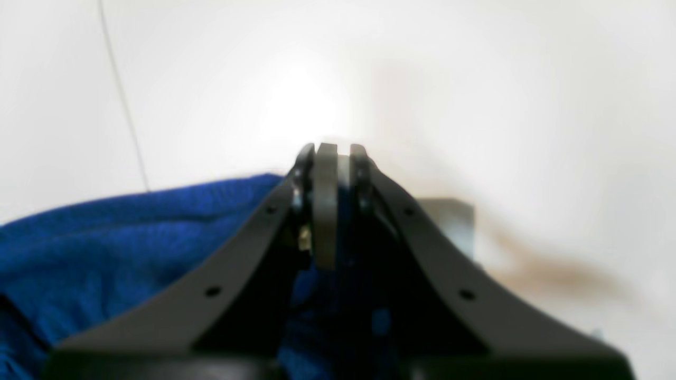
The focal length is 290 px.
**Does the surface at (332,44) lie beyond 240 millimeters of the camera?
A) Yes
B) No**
B

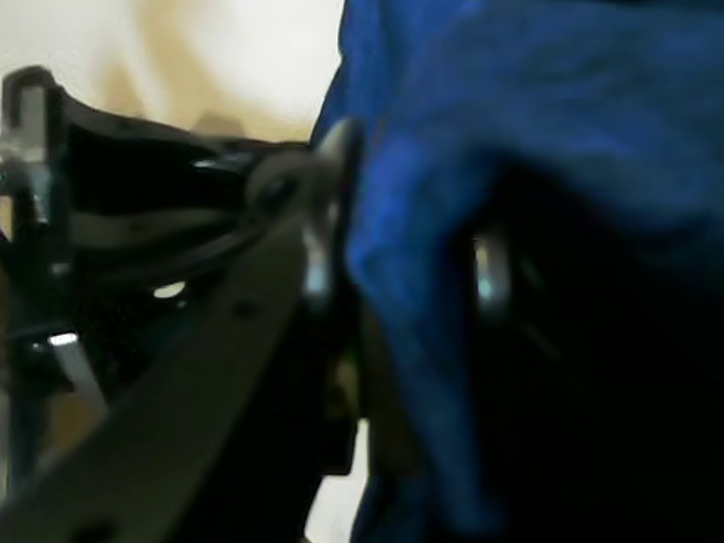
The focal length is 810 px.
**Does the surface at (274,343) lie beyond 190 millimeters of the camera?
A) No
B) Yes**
A

